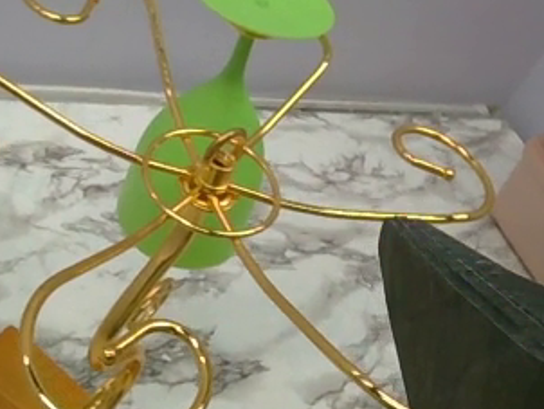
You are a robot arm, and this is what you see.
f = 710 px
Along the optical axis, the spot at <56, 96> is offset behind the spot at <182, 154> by 17.4 inches.
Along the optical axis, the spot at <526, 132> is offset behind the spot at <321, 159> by 9.6 inches.
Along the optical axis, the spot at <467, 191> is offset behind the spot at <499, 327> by 32.6 inches.
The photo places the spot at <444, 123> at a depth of 40.0 inches.
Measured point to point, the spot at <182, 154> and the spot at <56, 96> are 19.3 inches apart.
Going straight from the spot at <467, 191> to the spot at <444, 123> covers 5.3 inches.
